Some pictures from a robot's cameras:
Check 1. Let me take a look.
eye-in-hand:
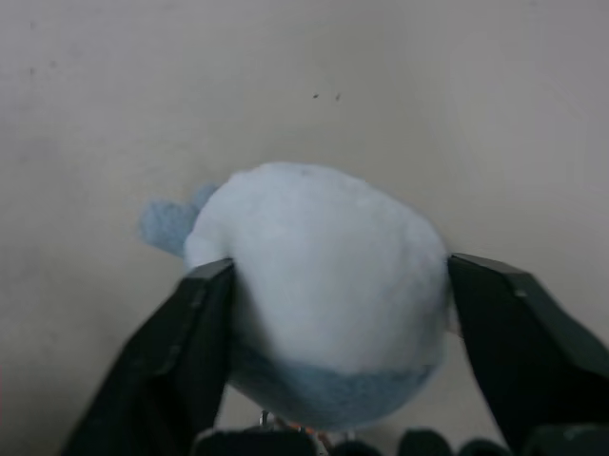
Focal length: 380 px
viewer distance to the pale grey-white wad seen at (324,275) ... 8.4 centimeters
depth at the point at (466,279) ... 8.8 centimeters
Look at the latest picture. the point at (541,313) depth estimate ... 6.8 centimeters
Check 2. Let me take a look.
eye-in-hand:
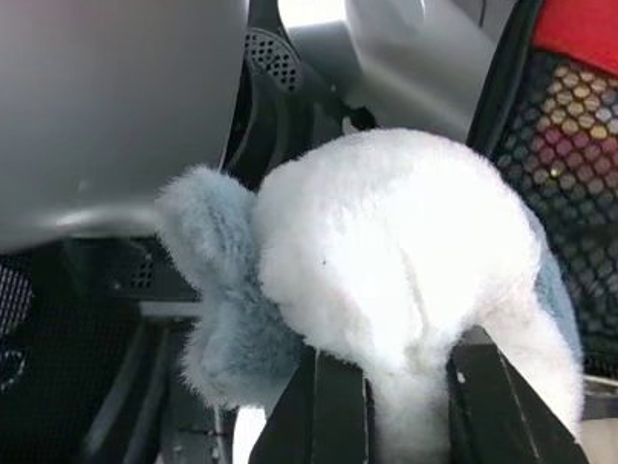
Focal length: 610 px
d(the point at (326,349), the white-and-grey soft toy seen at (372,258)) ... 1.3 centimeters
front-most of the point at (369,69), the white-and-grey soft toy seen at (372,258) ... the white-and-grey soft toy seen at (372,258)
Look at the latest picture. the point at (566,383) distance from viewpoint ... 10.4 centimeters
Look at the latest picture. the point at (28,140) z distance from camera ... 9.9 centimeters
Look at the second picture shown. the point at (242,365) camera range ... 8.4 centimeters
